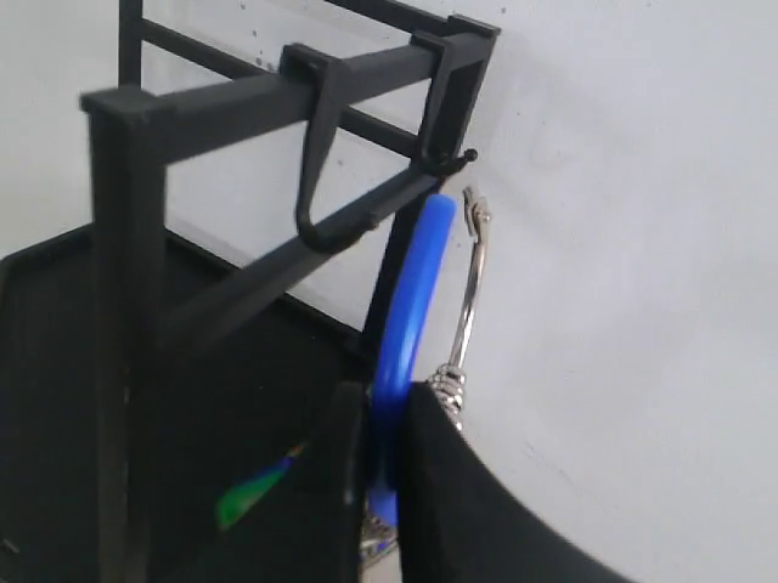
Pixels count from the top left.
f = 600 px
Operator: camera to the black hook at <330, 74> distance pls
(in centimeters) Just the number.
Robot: 16.5
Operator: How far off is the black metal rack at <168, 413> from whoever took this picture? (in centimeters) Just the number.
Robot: 32.0
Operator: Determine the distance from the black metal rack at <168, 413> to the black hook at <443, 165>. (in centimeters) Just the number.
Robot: 19.4
